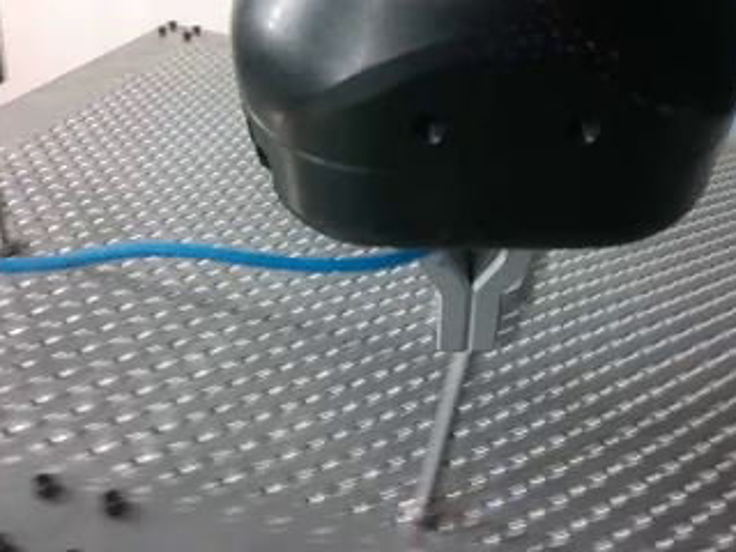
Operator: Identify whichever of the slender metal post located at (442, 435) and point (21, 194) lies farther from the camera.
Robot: Point (21, 194).
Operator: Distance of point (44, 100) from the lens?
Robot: 64.0 cm.
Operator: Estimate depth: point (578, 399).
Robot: 38.9 cm.
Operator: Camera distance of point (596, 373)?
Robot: 40.9 cm.
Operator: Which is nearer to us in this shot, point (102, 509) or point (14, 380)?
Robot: Point (102, 509).
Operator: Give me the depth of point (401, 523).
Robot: 30.7 cm.
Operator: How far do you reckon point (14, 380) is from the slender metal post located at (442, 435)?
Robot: 21.4 cm.
